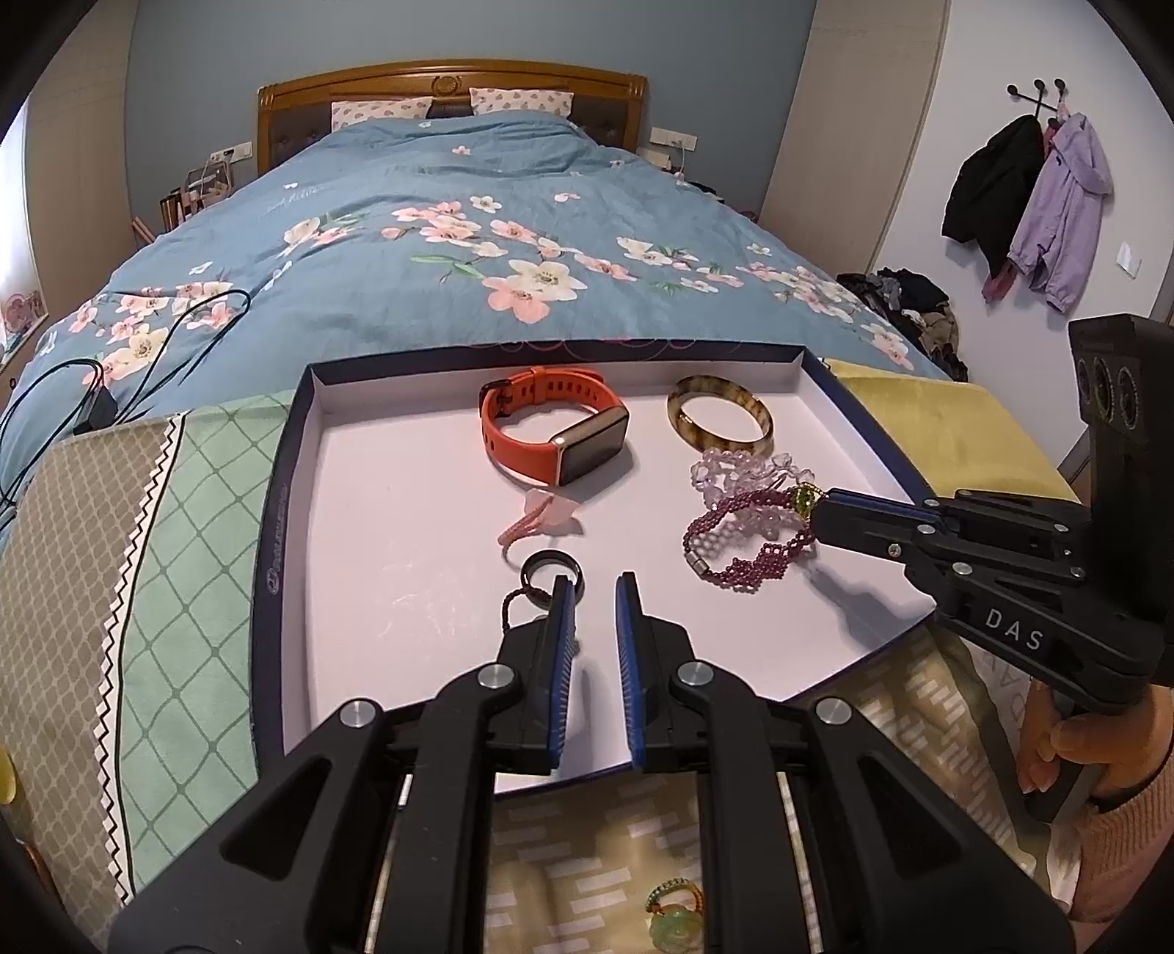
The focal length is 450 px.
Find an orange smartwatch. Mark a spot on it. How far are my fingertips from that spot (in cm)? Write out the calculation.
Where the fingertips would meet: at (591, 591), depth: about 13.1 cm
Orange smartwatch: at (556, 461), depth: about 17.7 cm
Forward = object depth - fingertip depth = 17.7 - 13.1 = 4.6 cm
Right of the fingertips: about -1.4 cm
Down from the fingertips: about -3.9 cm
Distance = sqrt(forward^2 + right^2 + down^2) = sqrt(4.6^2 + (-1.4)^2 + (-3.9)^2) = 6.2 cm
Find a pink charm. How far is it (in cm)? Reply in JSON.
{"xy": [548, 511], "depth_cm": 17.3}
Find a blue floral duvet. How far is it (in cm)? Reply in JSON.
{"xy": [495, 243], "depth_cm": 52.4}
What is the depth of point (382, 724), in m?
0.06
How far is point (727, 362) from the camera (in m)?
0.26
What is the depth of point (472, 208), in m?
0.65
